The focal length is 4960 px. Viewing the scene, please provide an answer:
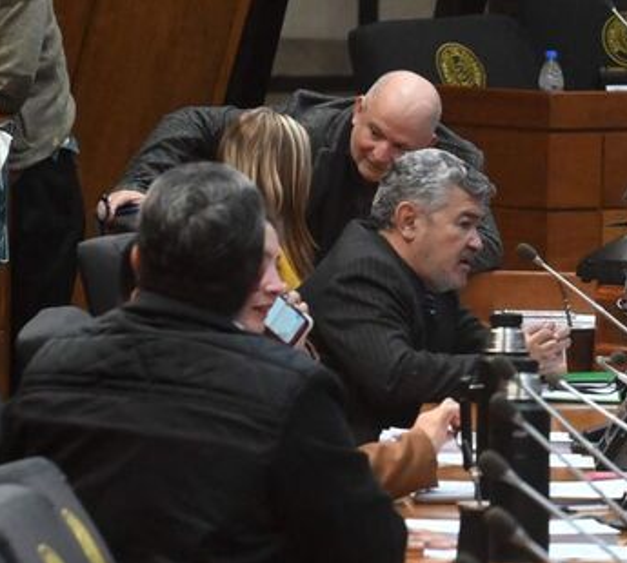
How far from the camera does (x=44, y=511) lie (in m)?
5.48

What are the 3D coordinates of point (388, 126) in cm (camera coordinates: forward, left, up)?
(1167, -18, 37)

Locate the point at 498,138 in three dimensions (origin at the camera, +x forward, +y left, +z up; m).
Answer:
(17.44, -0.65, 0.50)

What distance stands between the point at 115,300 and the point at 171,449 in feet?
12.6

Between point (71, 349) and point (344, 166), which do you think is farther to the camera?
point (344, 166)

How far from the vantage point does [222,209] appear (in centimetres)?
670

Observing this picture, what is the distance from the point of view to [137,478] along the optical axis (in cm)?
657

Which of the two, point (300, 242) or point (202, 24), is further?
point (202, 24)

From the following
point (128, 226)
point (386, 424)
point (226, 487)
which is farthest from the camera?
point (128, 226)

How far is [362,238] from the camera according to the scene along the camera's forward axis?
32.0ft

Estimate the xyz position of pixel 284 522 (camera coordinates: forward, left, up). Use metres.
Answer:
(6.59, 0.04, -0.32)

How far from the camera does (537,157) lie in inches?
678

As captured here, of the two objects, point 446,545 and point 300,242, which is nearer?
point 446,545

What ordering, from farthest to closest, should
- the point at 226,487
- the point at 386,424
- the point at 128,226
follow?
the point at 128,226, the point at 386,424, the point at 226,487

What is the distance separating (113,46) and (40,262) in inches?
173

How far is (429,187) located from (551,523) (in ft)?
6.64

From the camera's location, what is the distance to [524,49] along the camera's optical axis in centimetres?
1847

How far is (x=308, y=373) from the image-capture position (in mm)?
6532

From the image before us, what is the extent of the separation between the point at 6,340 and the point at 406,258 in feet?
11.6

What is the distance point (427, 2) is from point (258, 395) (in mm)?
15839

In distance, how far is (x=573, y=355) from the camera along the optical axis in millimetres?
10852

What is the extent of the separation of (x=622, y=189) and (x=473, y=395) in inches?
355

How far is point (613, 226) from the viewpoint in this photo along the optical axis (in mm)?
17017
